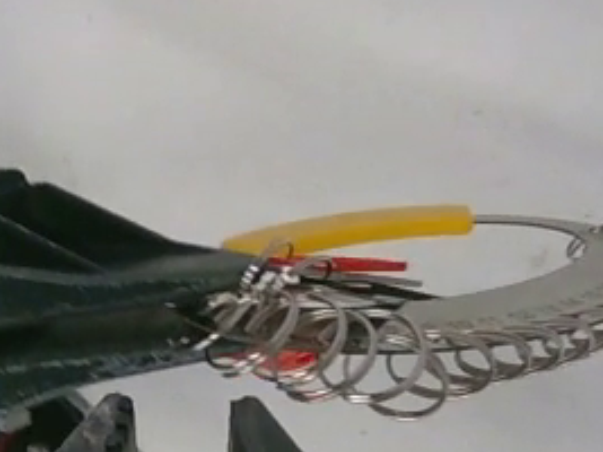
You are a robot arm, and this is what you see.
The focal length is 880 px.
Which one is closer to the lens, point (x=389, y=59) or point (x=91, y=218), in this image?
point (x=91, y=218)
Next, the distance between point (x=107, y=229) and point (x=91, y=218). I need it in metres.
0.006
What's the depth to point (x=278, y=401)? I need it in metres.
0.468
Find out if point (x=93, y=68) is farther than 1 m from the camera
No
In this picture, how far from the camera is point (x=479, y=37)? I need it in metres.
0.460
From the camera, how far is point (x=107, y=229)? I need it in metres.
0.222
